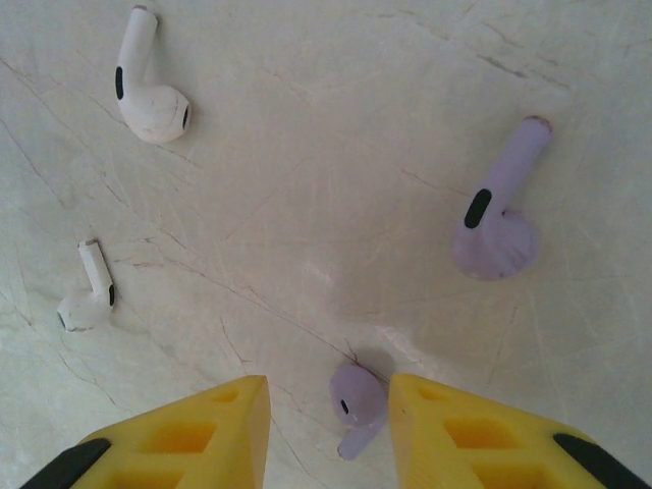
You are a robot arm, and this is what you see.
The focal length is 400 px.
To place a cup beside the white earbud at (x=155, y=111) on the side away from the pale purple earbud at (x=359, y=396), should it go right or left of the white earbud at (x=155, y=111) in the image?
(A) left
(B) right
A
Excluding the object nearer the right edge of the view, which one remains, the white earbud at (x=155, y=111) or the pale purple earbud at (x=359, y=396)?
(A) the pale purple earbud
(B) the white earbud
B
If the photo is cropped starting at the upper edge, would the pale purple earbud at (x=359, y=396) be removed before the white earbud at (x=155, y=111)?
(A) yes
(B) no
B
